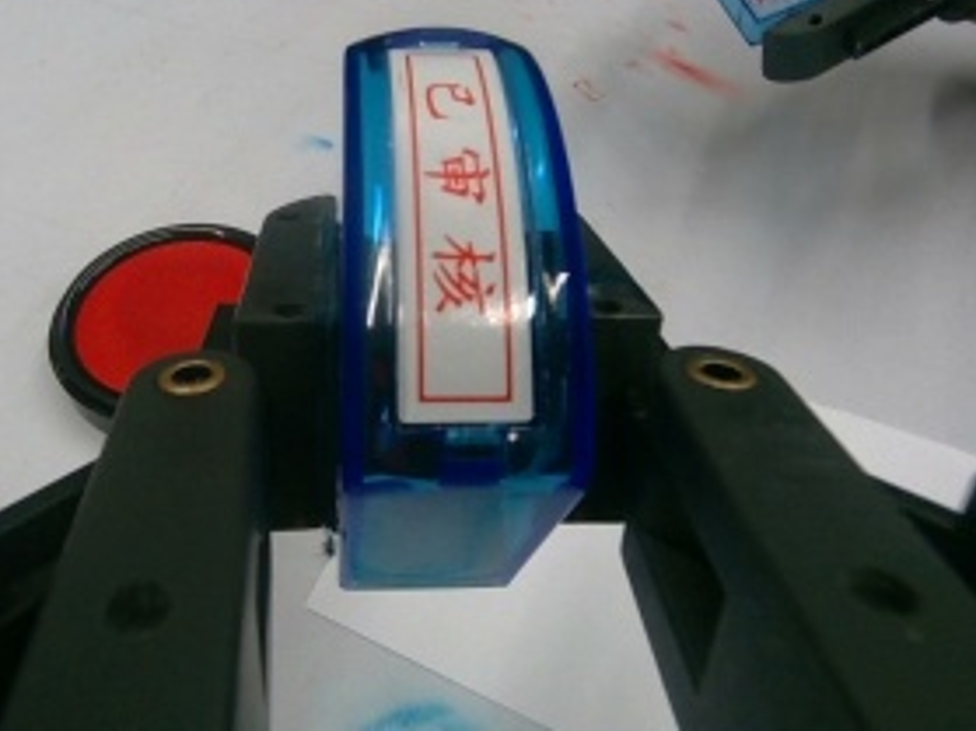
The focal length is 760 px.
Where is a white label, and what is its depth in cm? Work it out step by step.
Pixel: (456, 190)
Edge pixels: (398, 237), (524, 234)
Span in the image = √((524 − 398)² + (237 − 234)²) = 126 px
Actual span ≈ 1.3 cm
Distance = focal length × actual span ÷ span in the image = 760 × 1.3 ÷ 126 = 7.8 cm
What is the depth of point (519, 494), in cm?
7.6
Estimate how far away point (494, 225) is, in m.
0.08
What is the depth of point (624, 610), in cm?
16.7
